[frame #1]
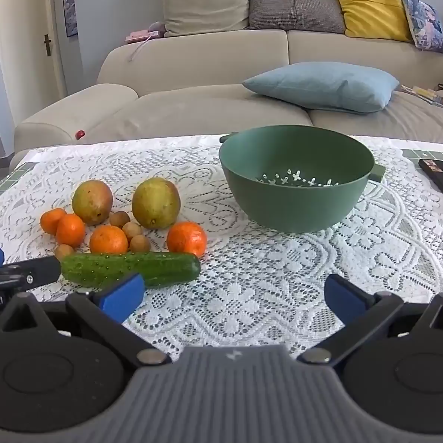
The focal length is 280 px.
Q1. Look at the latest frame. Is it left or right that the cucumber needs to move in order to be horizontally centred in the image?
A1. right

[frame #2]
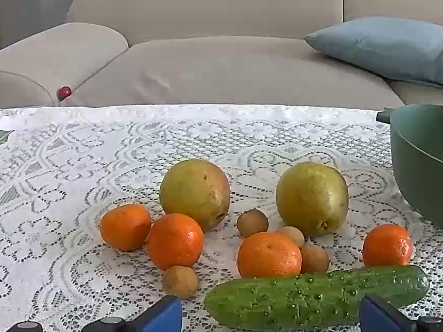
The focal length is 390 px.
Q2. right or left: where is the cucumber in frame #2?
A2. right

